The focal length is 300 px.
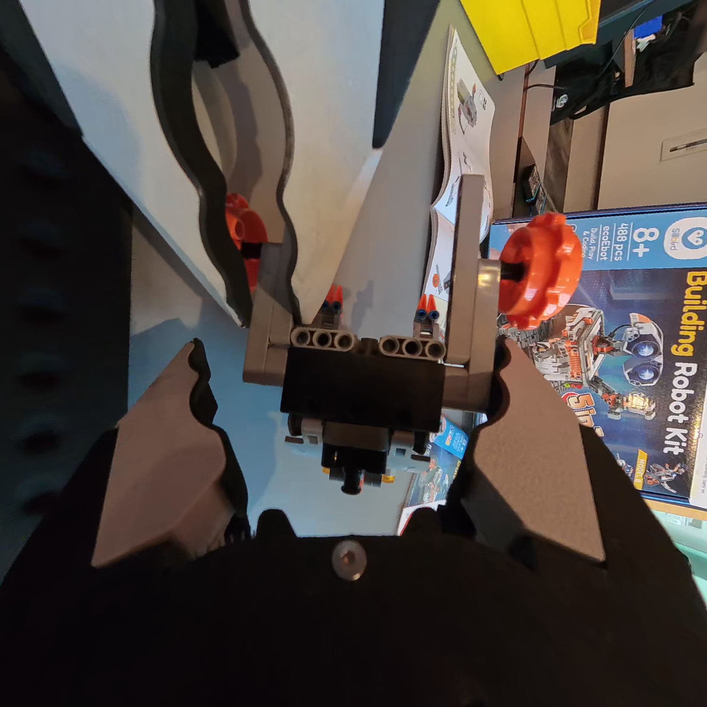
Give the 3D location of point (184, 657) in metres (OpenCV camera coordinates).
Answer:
(-0.023, 0.041, 0.040)

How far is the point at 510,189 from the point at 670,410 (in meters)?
0.367

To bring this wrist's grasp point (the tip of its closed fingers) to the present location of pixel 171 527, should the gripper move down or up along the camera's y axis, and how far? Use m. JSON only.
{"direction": "down", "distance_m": 0.047}

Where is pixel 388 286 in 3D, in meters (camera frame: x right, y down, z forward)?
(0.032, -0.060, 0.268)

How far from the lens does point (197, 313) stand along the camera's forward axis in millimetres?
154

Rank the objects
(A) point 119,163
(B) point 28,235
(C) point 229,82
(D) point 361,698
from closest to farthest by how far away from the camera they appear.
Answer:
(D) point 361,698
(A) point 119,163
(B) point 28,235
(C) point 229,82

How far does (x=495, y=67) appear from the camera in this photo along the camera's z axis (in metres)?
0.376

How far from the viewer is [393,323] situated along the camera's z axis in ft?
0.913

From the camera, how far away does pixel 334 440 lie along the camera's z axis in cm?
10.5

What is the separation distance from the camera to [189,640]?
0.137 feet

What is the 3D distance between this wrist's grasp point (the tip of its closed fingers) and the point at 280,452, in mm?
104

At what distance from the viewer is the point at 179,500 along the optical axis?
0.063 m

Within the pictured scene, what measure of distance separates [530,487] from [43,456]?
0.151 m

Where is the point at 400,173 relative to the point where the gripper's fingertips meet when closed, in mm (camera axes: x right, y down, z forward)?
(44, -148, 112)

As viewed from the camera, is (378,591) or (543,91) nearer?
(378,591)

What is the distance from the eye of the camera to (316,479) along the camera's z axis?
0.226m

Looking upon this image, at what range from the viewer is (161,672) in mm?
39

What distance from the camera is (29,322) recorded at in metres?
0.097

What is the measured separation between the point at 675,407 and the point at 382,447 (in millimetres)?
409

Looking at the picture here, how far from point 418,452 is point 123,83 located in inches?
4.98

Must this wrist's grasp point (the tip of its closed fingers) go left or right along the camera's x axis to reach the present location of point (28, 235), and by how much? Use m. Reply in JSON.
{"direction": "left", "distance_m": 0.103}

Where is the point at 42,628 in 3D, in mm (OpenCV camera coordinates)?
(-48, 43, 46)

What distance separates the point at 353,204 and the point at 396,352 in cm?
5.0

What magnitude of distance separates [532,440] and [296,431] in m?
0.078

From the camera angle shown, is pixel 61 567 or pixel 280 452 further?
pixel 280 452

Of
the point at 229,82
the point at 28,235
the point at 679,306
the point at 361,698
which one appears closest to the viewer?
the point at 361,698

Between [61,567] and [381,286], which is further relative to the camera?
[381,286]
